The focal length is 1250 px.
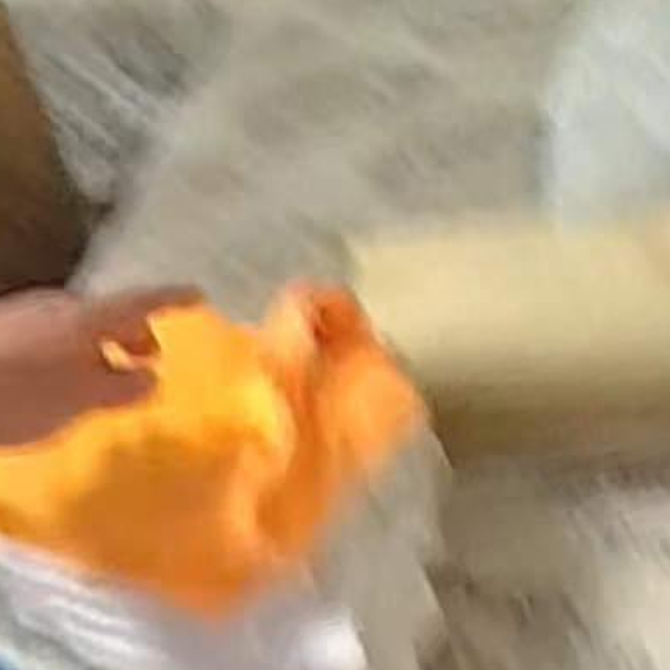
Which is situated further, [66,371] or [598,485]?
[598,485]

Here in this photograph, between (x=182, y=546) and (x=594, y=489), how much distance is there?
31.5 centimetres

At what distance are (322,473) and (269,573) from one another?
62 mm

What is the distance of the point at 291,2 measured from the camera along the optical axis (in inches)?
71.64

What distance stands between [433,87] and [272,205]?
22.7 cm

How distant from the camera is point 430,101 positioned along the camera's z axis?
4.419 ft

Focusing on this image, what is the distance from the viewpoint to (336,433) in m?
0.64

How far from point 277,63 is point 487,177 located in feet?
1.20

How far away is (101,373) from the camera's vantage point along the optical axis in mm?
570

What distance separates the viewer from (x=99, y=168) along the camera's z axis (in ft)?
6.48

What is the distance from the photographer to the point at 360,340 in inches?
27.38

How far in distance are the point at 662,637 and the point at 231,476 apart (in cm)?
26.9

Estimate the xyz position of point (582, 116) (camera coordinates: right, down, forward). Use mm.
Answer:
(239, -211, 1185)

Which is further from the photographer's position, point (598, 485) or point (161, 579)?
point (598, 485)

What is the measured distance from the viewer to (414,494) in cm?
69.5

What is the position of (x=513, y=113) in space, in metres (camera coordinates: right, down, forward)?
(0.185, -0.230, 1.277)

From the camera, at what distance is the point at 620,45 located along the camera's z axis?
1.20m

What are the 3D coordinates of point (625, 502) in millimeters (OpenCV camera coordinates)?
(186, 107, 804)

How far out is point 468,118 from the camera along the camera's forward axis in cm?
129.0

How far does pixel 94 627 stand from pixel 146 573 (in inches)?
1.96
